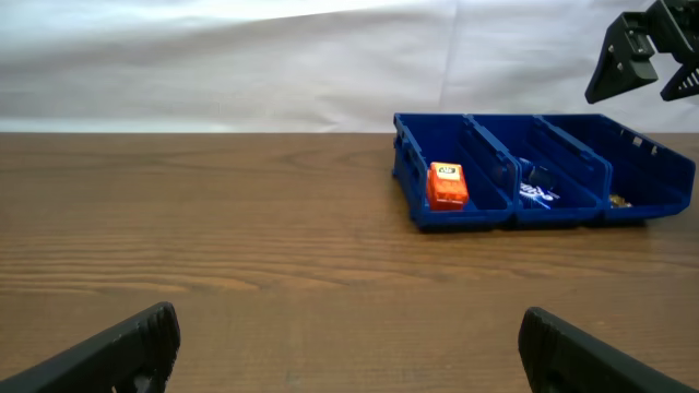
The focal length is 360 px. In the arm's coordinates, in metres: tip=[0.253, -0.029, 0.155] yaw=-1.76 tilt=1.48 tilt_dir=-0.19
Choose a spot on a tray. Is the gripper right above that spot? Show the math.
Tray: at (497, 207)
Going straight down, the gripper lands: below the picture
Gap right in the picture ≈ 0.156 m
Gap up in the picture ≈ 0.266 m
Picture right, in the arm's axes = (cos(yaw), sin(yaw)) = (cos(-1.76), sin(-1.76)) = (-0.188, -0.982)
Picture up, in the arm's axes = (-sin(yaw), cos(yaw)) = (0.982, -0.188)
Move = gap right × picture right + gap up × picture up = 0.156 × (-0.188, -0.982) + 0.266 × (0.982, -0.188) = (0.232, -0.203) m
Goal = tip + move = (0.253, -0.029) + (0.232, -0.203) = (0.485, -0.232) m
Length of the move = √(0.232² + (-0.203)²) = 0.308 m
Lined up (within 0.02 m)? 0.308 ≥ 0.02, so no
